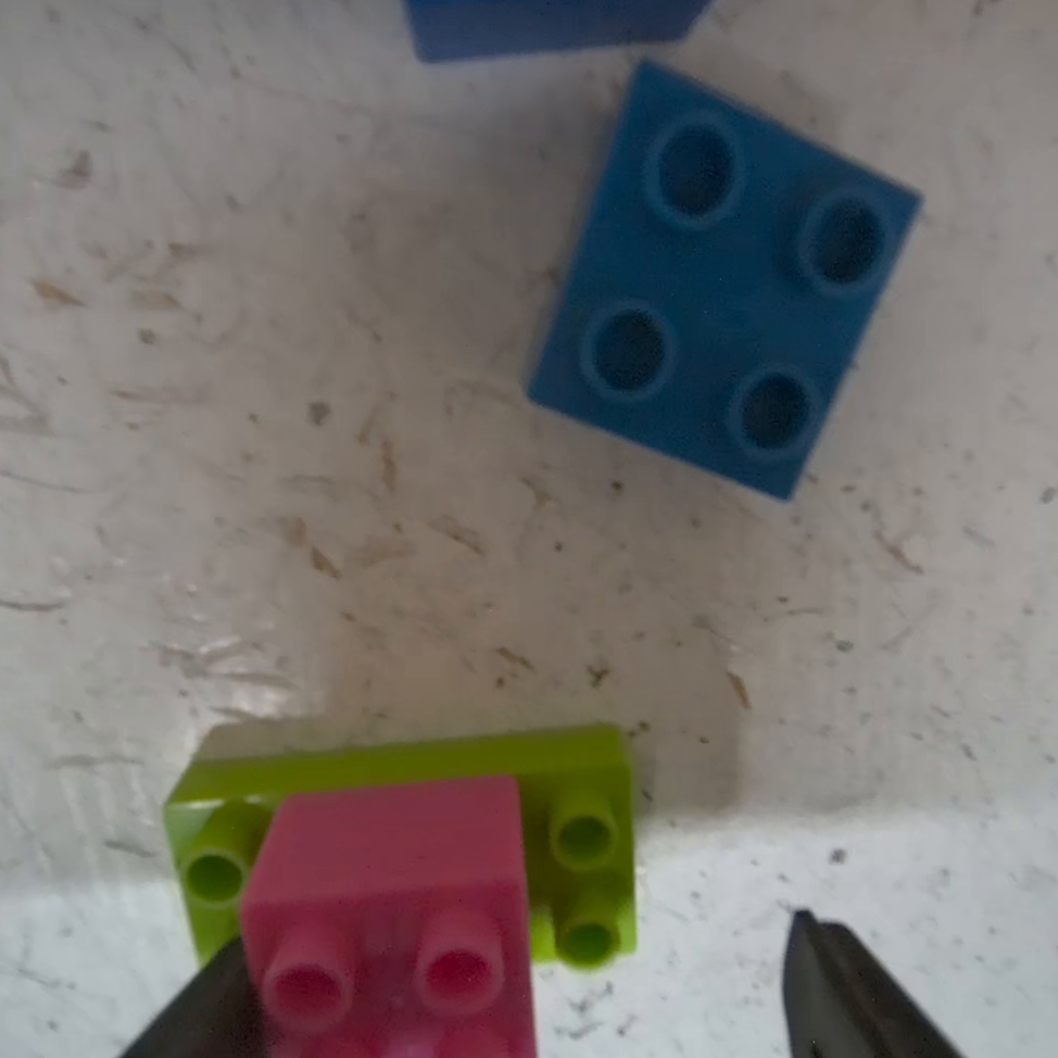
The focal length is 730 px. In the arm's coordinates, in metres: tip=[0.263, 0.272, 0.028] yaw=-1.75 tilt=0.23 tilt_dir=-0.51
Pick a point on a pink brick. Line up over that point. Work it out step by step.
Pink brick: at (392, 896)
Going straight down, the gripper lands at: (530, 979)
Offset right in the image ≈ -0.016 m
Offset up in the image ≈ 0.020 m
Image right, in the arm's axes = (cos(yaw), sin(yaw)) = (cos(-1.75), sin(-1.75)) = (-0.178, -0.984)
Image up, in the arm's axes = (-sin(yaw), cos(yaw)) = (0.984, -0.178)
Move = offset right × image right + offset up × image up = -0.016 × (-0.178, -0.984) + 0.020 × (0.984, -0.178) = (0.023, 0.012) m
Goal = tip + move = (0.263, 0.272) + (0.023, 0.012) = (0.286, 0.284) m
Length of the move = √(0.023² + 0.012²) = 0.026 m
Lined up before moving (within 0.02 m)? 0.026 ≥ 0.02, so no
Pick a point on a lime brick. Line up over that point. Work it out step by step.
Lime brick: at (586, 771)
Going straight down, the gripper lands at: (530, 979)
Offset right in the image ≈ 0.008 m
Offset up in the image ≈ 0.023 m
Image right, in the arm's axes = (cos(yaw), sin(yaw)) = (cos(-1.75), sin(-1.75)) = (-0.178, -0.984)
Image up, in the arm's axes = (-sin(yaw), cos(yaw)) = (0.984, -0.178)
Move = offset right × image right + offset up × image up = 0.008 × (-0.178, -0.984) + 0.023 × (0.984, -0.178) = (0.021, -0.012) m
Goal = tip + move = (0.263, 0.272) + (0.021, -0.012) = (0.284, 0.260) m
Length of the move = √(0.021² + (-0.012)²) = 0.024 m
Lined up before moving (within 0.02 m)? 0.024 ≥ 0.02, so no
